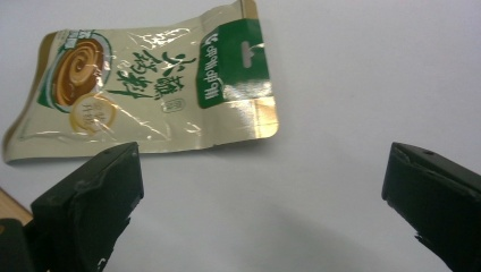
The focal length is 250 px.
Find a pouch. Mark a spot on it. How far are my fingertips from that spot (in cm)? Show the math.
Where the fingertips would meet: at (259, 150), depth ~ 11.2 cm
Pouch: at (153, 85), depth ~ 18.1 cm
Ahead = object depth - fingertip depth = 18.1 - 11.2 = 6.9 cm
Right of the fingertips ~ -7.2 cm
Down from the fingertips ~ -4.3 cm
Distance = sqrt(ahead**2 + right**2 + down**2) = sqrt(6.9**2 + (-7.2)**2 + (-4.3)**2) = 10.9 cm
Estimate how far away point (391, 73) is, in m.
0.199
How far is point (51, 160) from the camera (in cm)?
16.1
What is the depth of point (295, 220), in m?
0.144
